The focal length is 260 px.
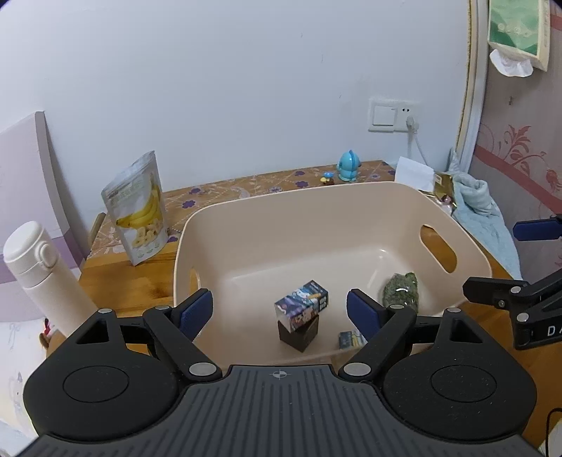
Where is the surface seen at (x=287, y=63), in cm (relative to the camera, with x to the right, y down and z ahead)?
(1.6, -35.6, 48.0)

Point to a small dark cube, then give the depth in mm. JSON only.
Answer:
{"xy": [298, 333], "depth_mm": 246}

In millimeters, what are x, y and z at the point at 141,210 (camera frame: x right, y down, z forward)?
(-213, -30, 363)

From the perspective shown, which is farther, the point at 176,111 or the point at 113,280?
the point at 176,111

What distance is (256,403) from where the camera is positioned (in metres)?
0.049

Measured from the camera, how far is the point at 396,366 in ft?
0.188

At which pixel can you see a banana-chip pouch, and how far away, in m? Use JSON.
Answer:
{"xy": [137, 211], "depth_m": 0.357}

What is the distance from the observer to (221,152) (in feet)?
1.853

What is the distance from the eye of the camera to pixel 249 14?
0.395 metres

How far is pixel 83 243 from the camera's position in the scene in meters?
0.555

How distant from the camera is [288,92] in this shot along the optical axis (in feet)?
1.708

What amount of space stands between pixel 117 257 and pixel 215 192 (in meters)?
0.254

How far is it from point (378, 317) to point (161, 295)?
1.056 feet

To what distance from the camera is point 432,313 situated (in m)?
0.281

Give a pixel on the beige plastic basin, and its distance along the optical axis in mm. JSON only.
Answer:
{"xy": [351, 200], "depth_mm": 337}

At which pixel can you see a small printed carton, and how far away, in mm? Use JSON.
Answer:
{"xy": [301, 303], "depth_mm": 241}

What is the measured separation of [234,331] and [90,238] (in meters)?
0.389

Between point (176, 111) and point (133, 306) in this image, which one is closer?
point (133, 306)

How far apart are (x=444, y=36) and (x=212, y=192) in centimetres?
78.5

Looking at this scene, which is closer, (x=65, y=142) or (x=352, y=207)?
(x=352, y=207)

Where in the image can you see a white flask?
(42, 274)

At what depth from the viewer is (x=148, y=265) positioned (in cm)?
38.6
